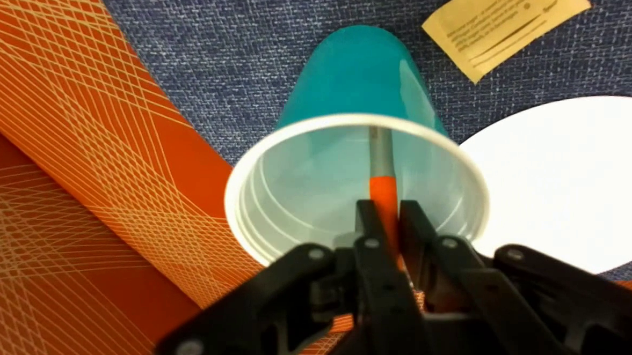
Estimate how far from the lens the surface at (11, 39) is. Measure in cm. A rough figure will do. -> 53 centimeters
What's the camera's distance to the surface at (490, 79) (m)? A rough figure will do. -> 0.24 meters
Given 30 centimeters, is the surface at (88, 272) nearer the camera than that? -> No
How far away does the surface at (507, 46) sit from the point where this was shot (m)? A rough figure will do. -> 0.22 meters
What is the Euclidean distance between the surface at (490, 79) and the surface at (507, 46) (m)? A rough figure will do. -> 0.02 meters
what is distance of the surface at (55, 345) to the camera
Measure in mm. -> 660 millimeters
